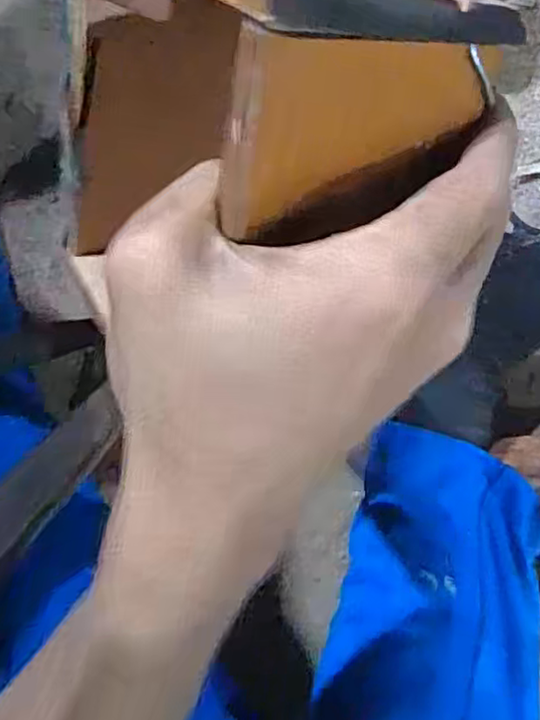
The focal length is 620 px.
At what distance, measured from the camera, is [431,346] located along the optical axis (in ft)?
0.544

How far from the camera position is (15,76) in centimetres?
54.4

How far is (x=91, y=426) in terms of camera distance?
0.384 m

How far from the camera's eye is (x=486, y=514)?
0.412 metres

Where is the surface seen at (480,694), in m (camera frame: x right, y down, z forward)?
(0.131, 0.188, 0.413)

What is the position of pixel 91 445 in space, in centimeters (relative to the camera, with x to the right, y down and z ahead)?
(-8.7, 3.6, 38.2)

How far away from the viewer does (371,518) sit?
431 mm

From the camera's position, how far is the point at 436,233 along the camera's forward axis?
153 millimetres

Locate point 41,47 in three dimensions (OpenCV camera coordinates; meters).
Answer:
(-0.195, -0.276, 0.544)

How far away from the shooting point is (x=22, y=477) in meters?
0.373

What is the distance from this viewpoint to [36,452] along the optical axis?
14.89 inches

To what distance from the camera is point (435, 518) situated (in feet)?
1.345
